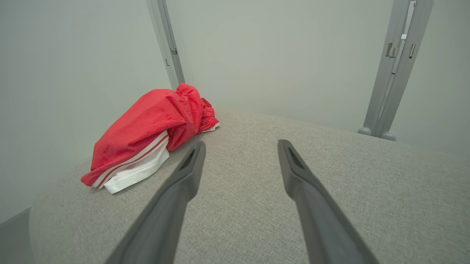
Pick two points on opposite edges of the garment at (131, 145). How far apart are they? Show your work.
Physical size ≈ 26.2 cm
Edge pixels: (82, 181), (200, 97)
Size in the image = sqrt((200 - 82)^2 + (181 - 97)^2) = 145 px
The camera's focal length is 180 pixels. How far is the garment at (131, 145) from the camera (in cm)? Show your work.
Depth = focal length * physical size / size in the image = 180 * 26.2 / 145 = 32.5 cm
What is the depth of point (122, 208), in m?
0.263
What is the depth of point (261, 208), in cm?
22.6
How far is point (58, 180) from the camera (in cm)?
35.5
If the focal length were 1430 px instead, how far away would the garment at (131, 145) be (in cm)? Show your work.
Depth = focal length * physical size / size in the image = 1430 * 26.2 / 145 = 258.4 cm
